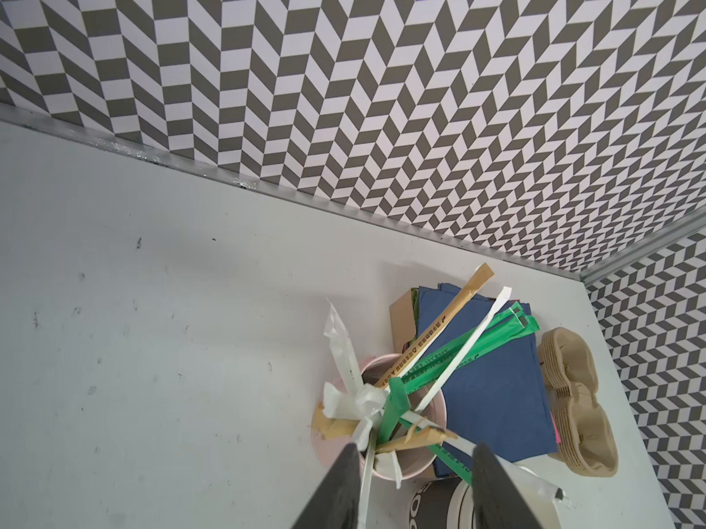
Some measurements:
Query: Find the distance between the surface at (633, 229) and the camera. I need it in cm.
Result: 56 centimetres.
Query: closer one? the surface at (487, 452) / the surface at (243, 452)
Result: The surface at (487, 452).
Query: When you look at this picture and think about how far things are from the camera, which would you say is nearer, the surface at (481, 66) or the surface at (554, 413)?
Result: The surface at (481, 66).
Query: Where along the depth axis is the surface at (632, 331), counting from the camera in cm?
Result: 63 centimetres.
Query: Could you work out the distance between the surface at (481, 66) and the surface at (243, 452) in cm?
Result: 45 centimetres.
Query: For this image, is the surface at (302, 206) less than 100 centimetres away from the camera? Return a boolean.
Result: True
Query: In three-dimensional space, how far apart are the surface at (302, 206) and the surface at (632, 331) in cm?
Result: 82 centimetres.
